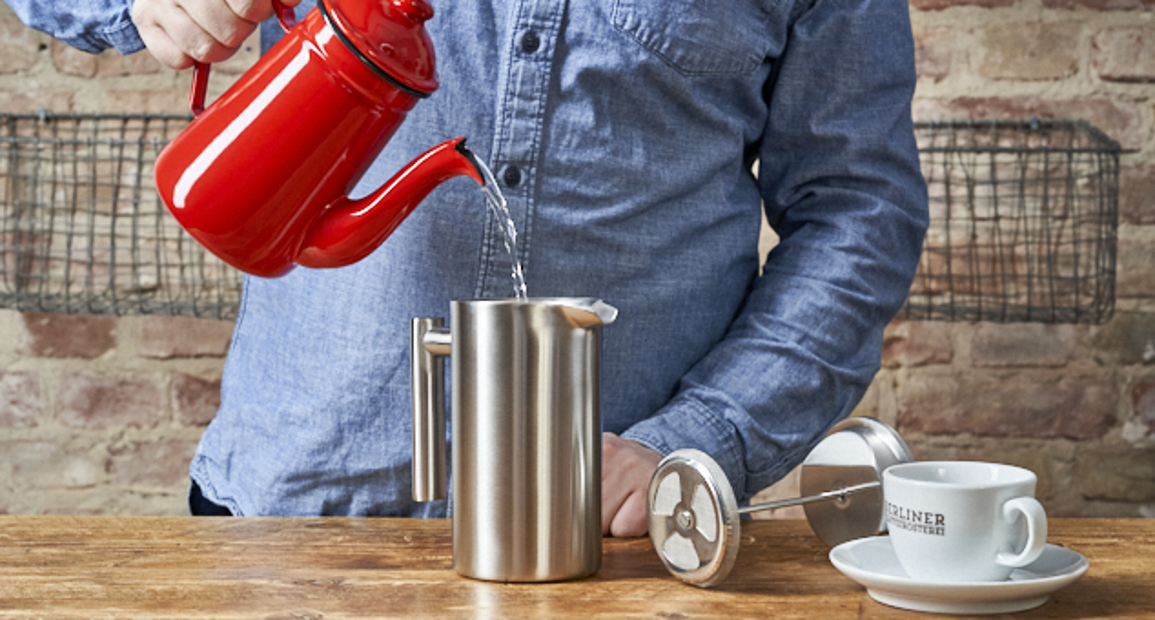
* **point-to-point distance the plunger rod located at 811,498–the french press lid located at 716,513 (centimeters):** 13
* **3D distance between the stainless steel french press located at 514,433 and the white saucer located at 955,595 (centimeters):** 30
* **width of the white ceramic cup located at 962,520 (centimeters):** 10
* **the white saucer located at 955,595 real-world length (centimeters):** 15
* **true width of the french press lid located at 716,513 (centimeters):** 10
